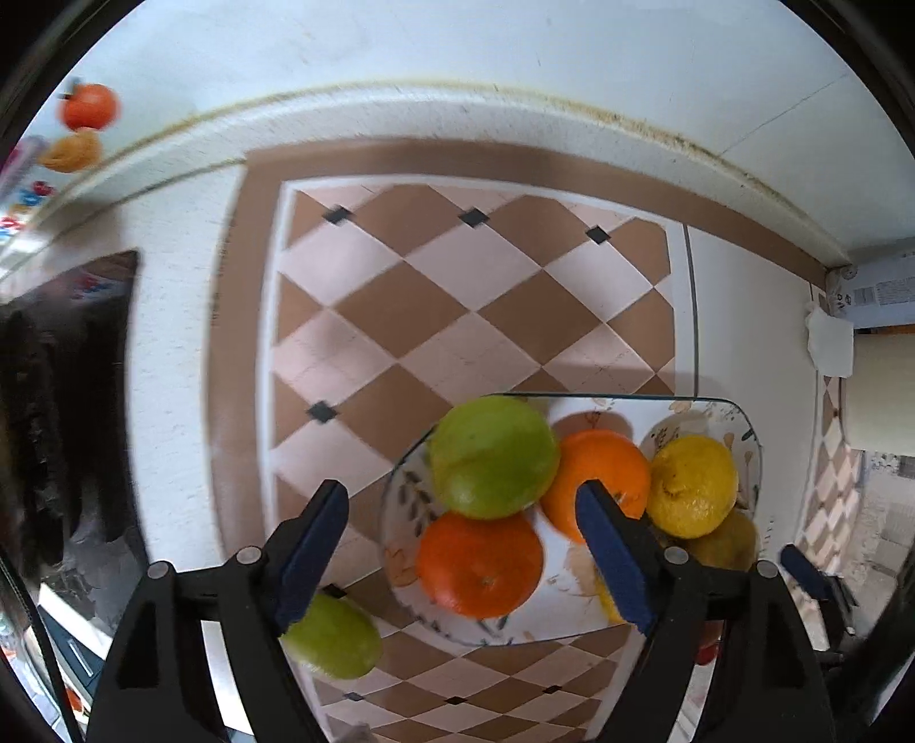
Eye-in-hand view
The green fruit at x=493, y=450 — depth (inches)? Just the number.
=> 5.1
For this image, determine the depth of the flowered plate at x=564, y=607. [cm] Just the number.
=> 19.0
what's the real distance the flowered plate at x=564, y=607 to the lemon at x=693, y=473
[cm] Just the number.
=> 11.9
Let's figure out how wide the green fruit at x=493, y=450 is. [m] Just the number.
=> 0.054
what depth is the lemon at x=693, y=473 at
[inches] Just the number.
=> 6.0
